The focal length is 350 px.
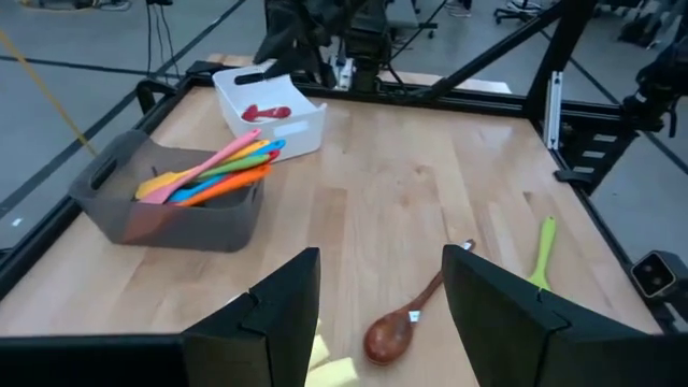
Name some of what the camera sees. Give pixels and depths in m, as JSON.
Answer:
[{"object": "dark grey bin", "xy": [161, 220], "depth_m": 0.383}, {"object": "red utensil", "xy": [266, 111], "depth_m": 0.550}]

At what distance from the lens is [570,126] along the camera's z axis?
2.431ft

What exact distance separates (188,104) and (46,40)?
3.357 m

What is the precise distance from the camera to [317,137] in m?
0.572

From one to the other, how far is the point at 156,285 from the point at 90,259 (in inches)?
3.63

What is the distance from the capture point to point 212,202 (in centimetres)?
45.1

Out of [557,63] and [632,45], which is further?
[632,45]

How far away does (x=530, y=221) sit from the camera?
19.70 inches

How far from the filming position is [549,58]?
2.162 feet

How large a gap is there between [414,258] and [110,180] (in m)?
0.395

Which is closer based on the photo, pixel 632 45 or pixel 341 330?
pixel 341 330

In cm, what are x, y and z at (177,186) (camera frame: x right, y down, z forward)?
(-21.7, -1.4, 44.7)

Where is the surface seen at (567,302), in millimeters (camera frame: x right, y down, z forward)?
(43, 21, 68)

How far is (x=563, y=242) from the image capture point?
47.6 centimetres

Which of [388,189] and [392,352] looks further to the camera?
[388,189]

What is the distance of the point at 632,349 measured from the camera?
43mm

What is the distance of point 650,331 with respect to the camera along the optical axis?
0.383 m

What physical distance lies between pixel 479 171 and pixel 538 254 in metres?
0.180
